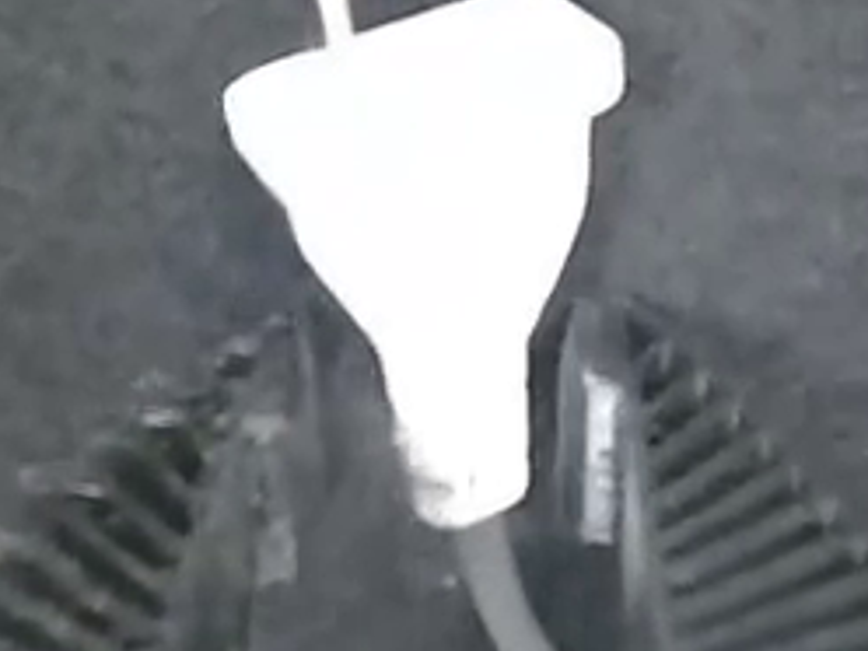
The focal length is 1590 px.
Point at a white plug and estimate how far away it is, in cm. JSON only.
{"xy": [421, 141], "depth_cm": 10.7}
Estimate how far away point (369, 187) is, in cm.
10.8
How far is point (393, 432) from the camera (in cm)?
12.1
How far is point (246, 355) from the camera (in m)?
0.12
